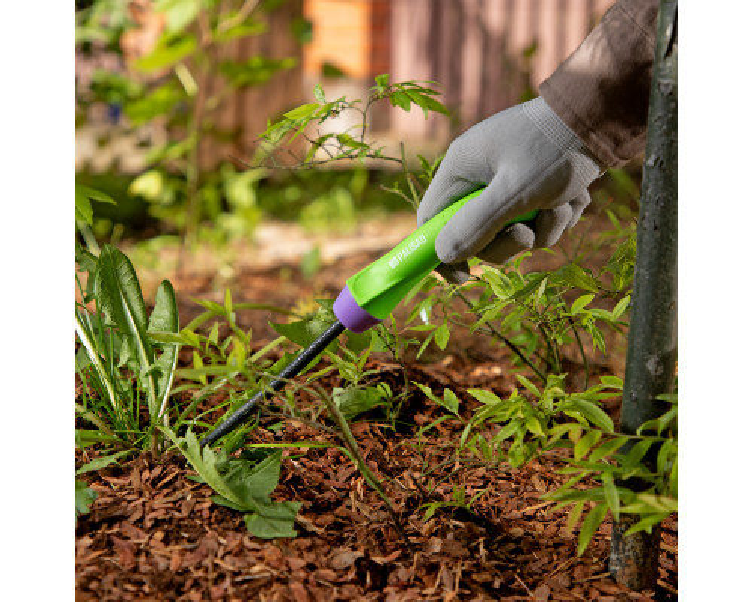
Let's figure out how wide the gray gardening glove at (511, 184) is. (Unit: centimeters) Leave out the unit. 10.6
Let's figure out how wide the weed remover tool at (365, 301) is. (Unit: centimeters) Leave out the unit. 3.7
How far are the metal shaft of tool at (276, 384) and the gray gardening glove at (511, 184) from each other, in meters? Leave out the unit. 0.239
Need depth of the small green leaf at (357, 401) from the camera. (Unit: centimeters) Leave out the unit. 96.6
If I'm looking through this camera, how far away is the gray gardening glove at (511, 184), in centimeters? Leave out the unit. 86.5
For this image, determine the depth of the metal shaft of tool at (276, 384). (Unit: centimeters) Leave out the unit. 91.2
